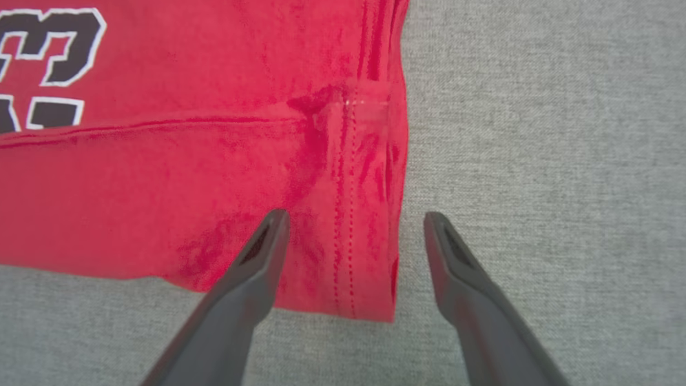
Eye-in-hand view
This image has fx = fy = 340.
**In terms of depth, which comes first from the camera: the surface at 189,18 or the surface at 363,302? Use a full sentence.**
Between the surface at 189,18 and the surface at 363,302, the one more in the foreground is the surface at 363,302.

**From the camera's point of view, is the surface at 95,57 or the surface at 303,287 farther away? Use a full sentence.**
Between the surface at 95,57 and the surface at 303,287, the one that lies farther from the camera is the surface at 95,57.

**How far is the surface at 479,163 from where the picture was taken? Report lengths in cm. Use a full sentence.**
Seen from the camera, the surface at 479,163 lies at a depth of 13.0 centimetres.

**The surface at 45,154 or the surface at 200,320, which one's closer? Use a full sentence.**
Of the surface at 200,320 and the surface at 45,154, the lower depth value goes to the surface at 200,320.

**Taking depth into account, what's the distance between the surface at 303,287 and the surface at 363,302? Report lengths in cm. Use a full sentence.**
The estimated distance from the surface at 363,302 to the surface at 303,287 is 2.2 centimetres.

